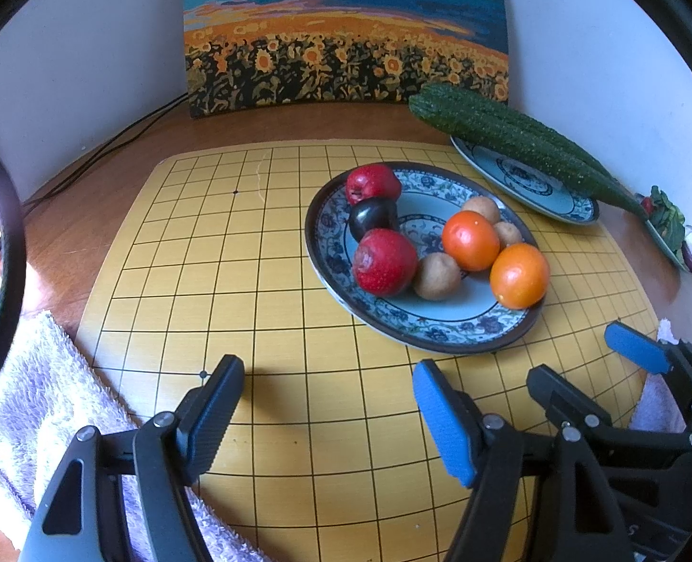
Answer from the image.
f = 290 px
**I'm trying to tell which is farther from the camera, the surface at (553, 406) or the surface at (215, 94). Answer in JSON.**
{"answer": "surface at (215, 94)"}

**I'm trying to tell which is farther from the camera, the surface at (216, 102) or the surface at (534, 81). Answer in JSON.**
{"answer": "surface at (534, 81)"}

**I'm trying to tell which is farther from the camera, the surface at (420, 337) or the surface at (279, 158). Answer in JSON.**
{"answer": "surface at (279, 158)"}

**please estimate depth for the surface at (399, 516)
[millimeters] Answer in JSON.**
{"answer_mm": 86}

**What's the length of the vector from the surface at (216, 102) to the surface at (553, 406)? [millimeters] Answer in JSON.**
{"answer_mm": 431}

